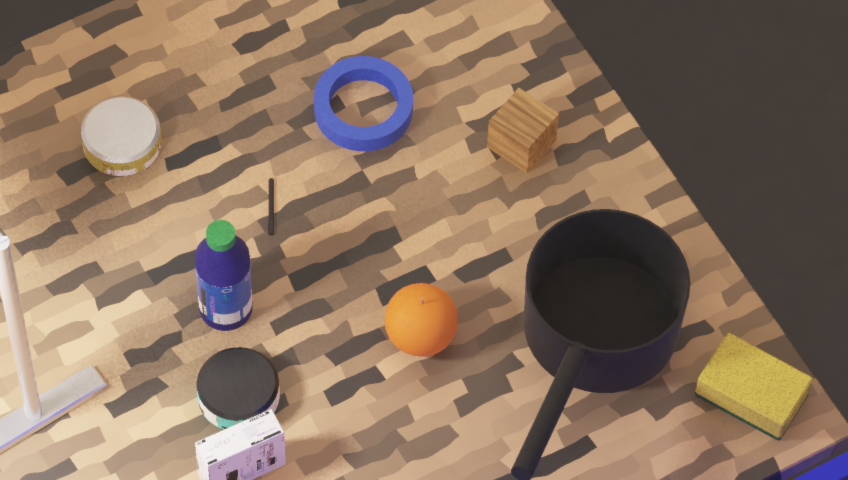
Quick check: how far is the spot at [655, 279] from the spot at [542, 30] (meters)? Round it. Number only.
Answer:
0.3
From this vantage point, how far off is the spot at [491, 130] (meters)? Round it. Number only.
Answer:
3.3
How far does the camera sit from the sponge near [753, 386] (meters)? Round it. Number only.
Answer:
3.2
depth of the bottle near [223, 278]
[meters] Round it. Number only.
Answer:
3.1
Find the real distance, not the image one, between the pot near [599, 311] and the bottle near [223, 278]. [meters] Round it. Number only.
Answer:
0.4
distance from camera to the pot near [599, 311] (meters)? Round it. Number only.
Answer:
3.3
